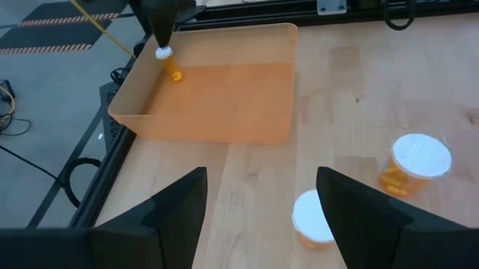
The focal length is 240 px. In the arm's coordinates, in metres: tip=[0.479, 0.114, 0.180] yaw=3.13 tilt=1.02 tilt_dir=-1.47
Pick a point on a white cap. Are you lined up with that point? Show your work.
White cap: at (310, 223)
Spot straight below the gripper: (286, 260)
Error right in the picture ≈ 0.025 m
Error up in the picture ≈ 0.015 m
Picture right, in the arm's axes = (cos(yaw), sin(yaw)) = (cos(3.13), sin(3.13)) = (-1.000, 0.012)
Picture up, in the arm's axes = (-sin(yaw), cos(yaw)) = (-0.012, -1.000)
Move = error right · picture right + error up · picture up = 0.025 · (-1.000, 0.012) + 0.015 · (-0.012, -1.000) = (-0.025, -0.015) m
New position = tip + move = (0.479, 0.114) + (-0.025, -0.015) = (0.454, 0.099) m
Distance to move = √((-0.025)² + (-0.015)²) = 0.029 m
Lined up (within 0.02 m)? 0.029 ≥ 0.02, so no
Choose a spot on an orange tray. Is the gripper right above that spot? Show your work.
Orange tray: at (227, 105)
Spot straight below the gripper: (286, 260)
Error right in the picture ≈ -0.067 m
Error up in the picture ≈ 0.223 m
Picture right, in the arm's axes = (cos(yaw), sin(yaw)) = (cos(3.13), sin(3.13)) = (-1.000, 0.012)
Picture up, in the arm's axes = (-sin(yaw), cos(yaw)) = (-0.012, -1.000)
Move = error right · picture right + error up · picture up = -0.067 · (-1.000, 0.012) + 0.223 · (-0.012, -1.000) = (0.064, -0.224) m
New position = tip + move = (0.479, 0.114) + (0.064, -0.224) = (0.543, -0.110) m
Distance to move = √(0.064² + (-0.224)²) = 0.233 m
Lined up (within 0.02 m)? 0.233 ≥ 0.02, so no
